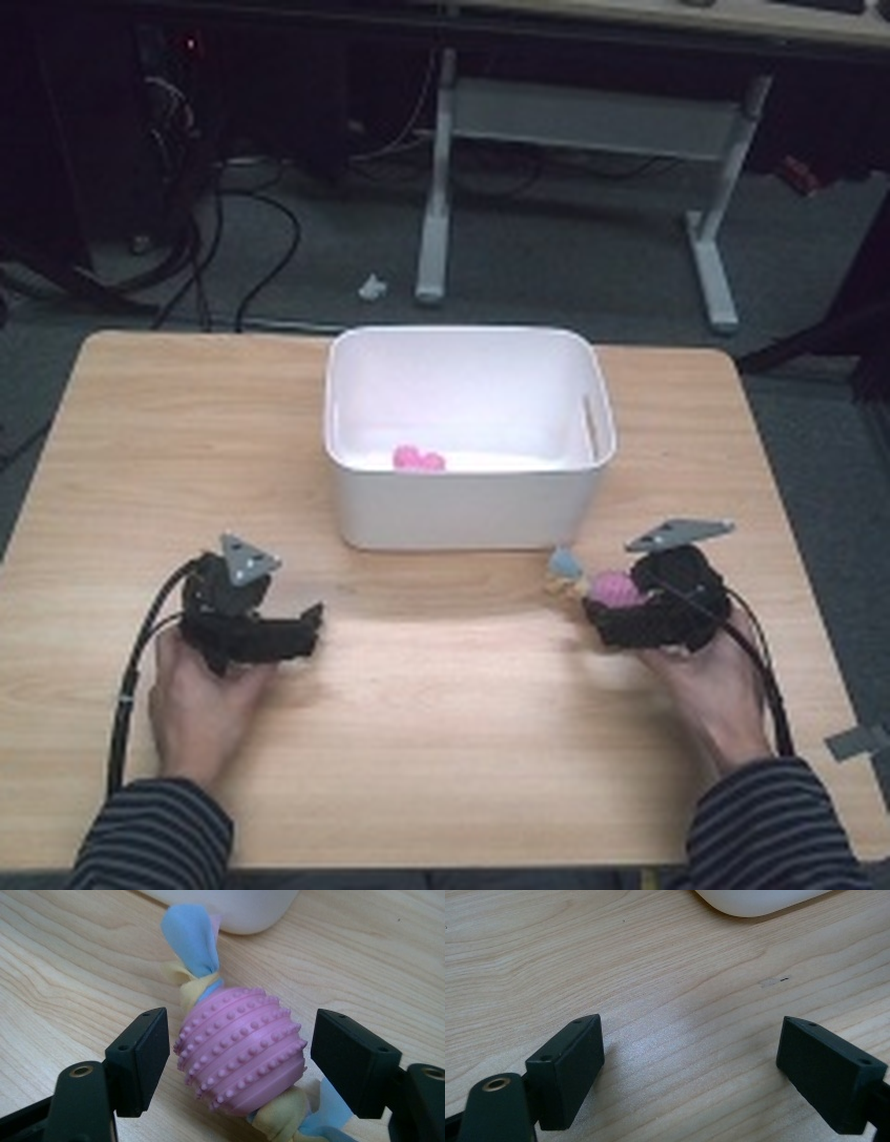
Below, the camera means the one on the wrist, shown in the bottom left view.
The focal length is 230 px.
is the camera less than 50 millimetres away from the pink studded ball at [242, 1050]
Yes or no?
no
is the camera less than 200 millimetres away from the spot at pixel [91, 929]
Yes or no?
yes
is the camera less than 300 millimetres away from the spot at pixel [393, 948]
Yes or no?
yes
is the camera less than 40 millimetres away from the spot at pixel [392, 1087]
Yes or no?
no
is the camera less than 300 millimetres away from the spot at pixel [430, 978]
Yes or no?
yes
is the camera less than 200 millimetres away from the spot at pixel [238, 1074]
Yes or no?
yes
